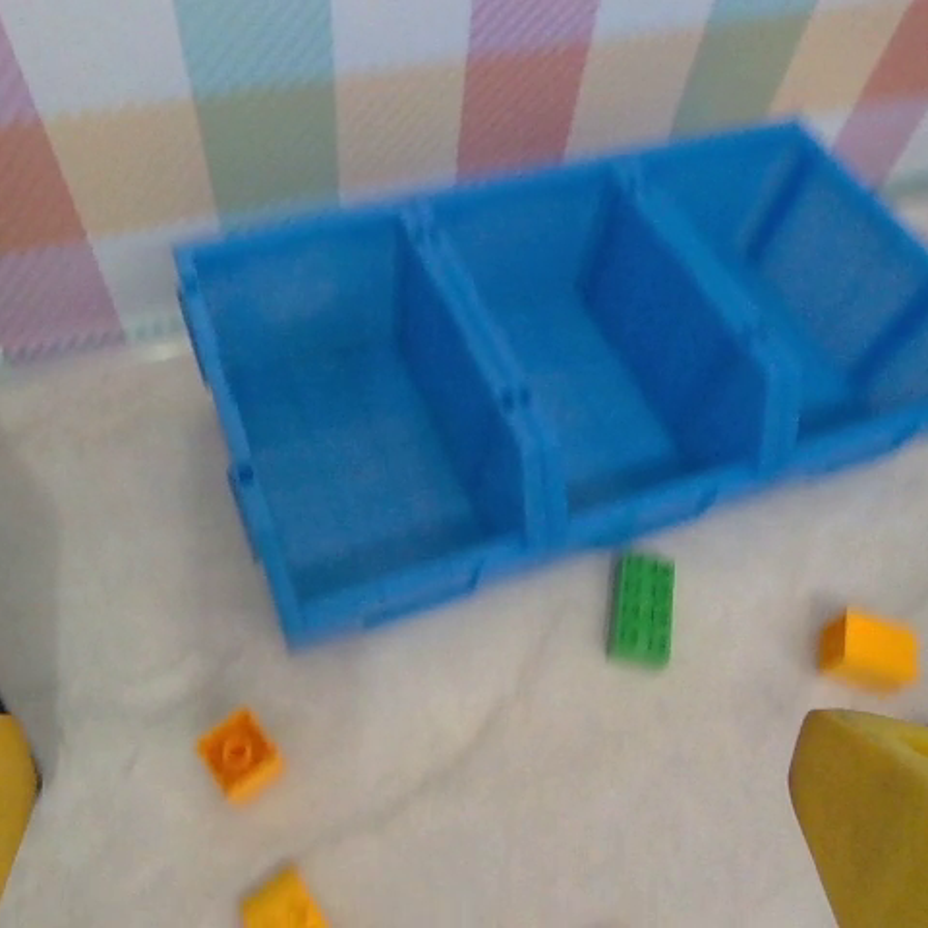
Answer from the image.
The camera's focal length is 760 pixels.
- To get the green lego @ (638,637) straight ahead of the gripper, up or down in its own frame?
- down
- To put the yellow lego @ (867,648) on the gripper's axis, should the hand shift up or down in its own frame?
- down
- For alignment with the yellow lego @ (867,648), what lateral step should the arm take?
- 26.1 centimeters right
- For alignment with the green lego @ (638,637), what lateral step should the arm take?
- 13.5 centimeters right
